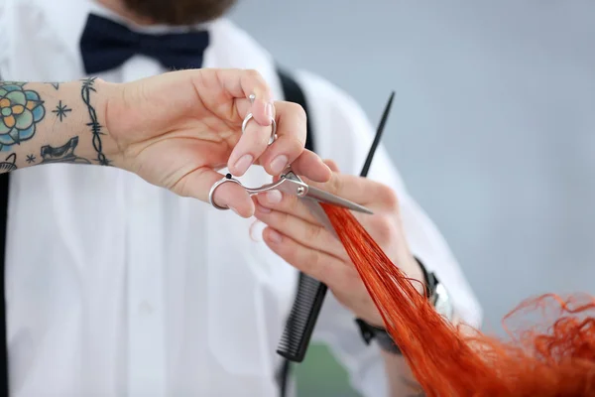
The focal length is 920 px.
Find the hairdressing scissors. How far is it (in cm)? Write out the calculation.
Location: (290, 189)
Edges: (214, 185), (371, 212)
Size in pixels = √((371 - 214)² + (212 - 185)²) = 159 px
Physical size ≈ 11.2 cm
Distance = focal length × physical size / size in pixels = 920 × 11.2 / 159 = 64.8 cm
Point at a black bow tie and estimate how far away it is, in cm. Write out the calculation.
Location: (130, 44)
Edges: (80, 44), (205, 49)
Size in pixels = √((205 - 80)² + (49 - 44)²) = 125 px
Physical size ≈ 11.1 cm
Distance = focal length × physical size / size in pixels = 920 × 11.1 / 125 = 81.7 cm
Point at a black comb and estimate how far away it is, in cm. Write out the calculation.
Location: (316, 288)
Edges: (287, 357), (394, 91)
Size in pixels = √((394 - 287)² + (357 - 91)²) = 287 px
Physical size ≈ 22.7 cm
Distance = focal length × physical size / size in pixels = 920 × 22.7 / 287 = 72.8 cm
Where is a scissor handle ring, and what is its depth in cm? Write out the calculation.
Location: (272, 132)
Edges: (244, 120), (276, 134)
Size in pixels = √((276 - 244)² + (134 - 120)²) = 35 px
Physical size ≈ 2.4 cm
Distance = focal length × physical size / size in pixels = 920 × 2.4 / 35 = 63.1 cm
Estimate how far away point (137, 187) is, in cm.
81.9
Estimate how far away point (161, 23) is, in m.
0.842
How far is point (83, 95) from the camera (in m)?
0.665
